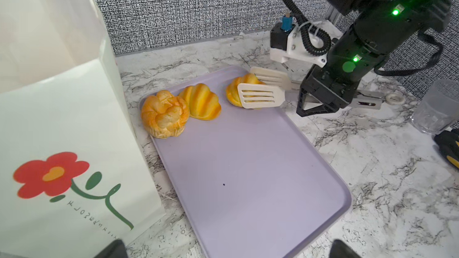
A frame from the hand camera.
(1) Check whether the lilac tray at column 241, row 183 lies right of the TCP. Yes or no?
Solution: Yes.
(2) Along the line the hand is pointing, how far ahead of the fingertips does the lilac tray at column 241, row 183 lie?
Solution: Moving straight along its axis, the tool tip reaches the level of the lilac tray at column 241, row 183 after 218 mm.
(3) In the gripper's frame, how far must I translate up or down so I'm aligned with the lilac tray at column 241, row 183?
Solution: The gripper's vertical error to the lilac tray at column 241, row 183, expressed in its own frame, is 147 mm down.
